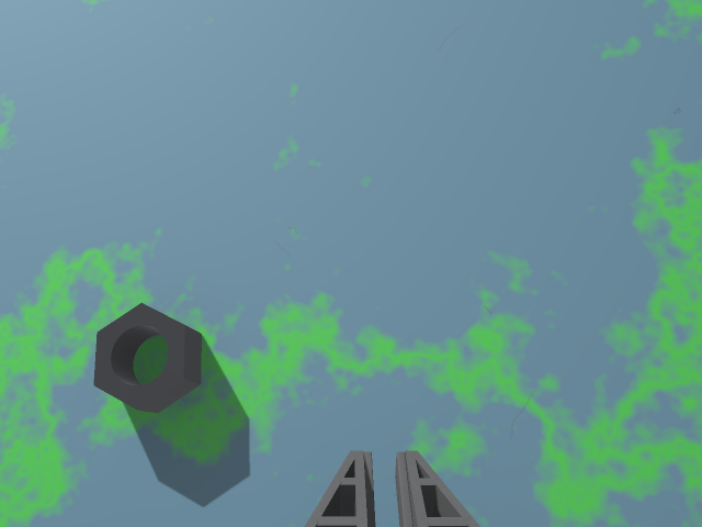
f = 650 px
Is point <167, 62> nearer to the point the photo was taken from than the nut at pixel <123, 352>? Reply YES or NO.
NO.
distance from camera to point <609, 42> (centimeters)? A rough figure will do.
~20 centimetres.
Estimate how far from the lens point <103, 444> is. I need it in centimeters. A rough figure will do.
~19 centimetres.
Quick one: depth of point <63, 307> (centimeters)? A rough figure will do.
~20 centimetres.
What depth would a depth sensor at the camera report for point <450, 304> (centimeters)? A rough figure will do.
~18 centimetres.
Is it point <557, 299> or point <117, 64> that's closer to the camera?
Point <557, 299>.
How long would a straight line from the nut at pixel <123, 352> to point <450, 304> be (centimeters)? A rough figure will do.
~9 centimetres.
What's the 3D distance point <557, 299> to point <167, 62> (centimeters)? A rough figure will do.
~15 centimetres.
